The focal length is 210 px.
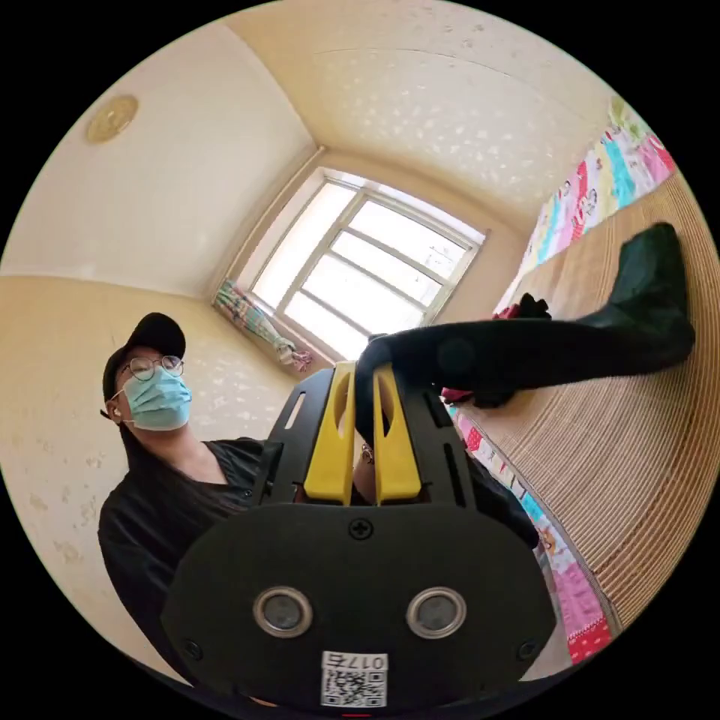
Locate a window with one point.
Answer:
[367, 277]

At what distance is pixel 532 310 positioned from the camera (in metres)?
0.488

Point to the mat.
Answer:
[615, 480]

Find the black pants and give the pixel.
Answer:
(540, 349)

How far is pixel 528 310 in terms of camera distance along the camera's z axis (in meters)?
0.498
